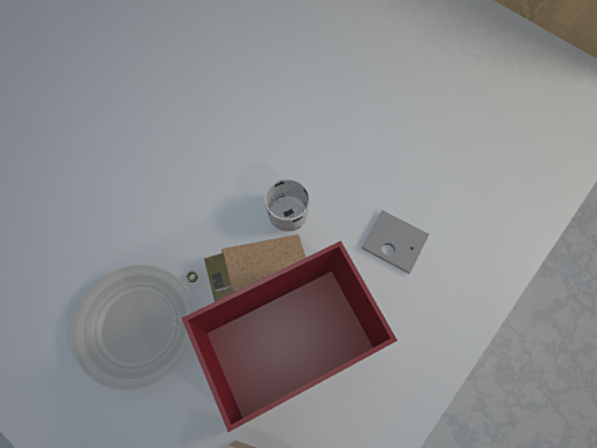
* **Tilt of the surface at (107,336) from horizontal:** 2°
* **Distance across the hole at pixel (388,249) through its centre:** 2 cm
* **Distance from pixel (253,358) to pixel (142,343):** 17 cm
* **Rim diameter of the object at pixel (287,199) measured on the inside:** 7 cm
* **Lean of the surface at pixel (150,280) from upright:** 70°
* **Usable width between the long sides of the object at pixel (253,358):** 13 cm
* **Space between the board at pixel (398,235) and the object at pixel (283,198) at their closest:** 10 cm
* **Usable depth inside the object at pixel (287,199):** 6 cm
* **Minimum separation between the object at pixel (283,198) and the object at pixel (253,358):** 8 cm
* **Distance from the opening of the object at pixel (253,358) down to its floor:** 13 cm
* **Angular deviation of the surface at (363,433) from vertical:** 90°
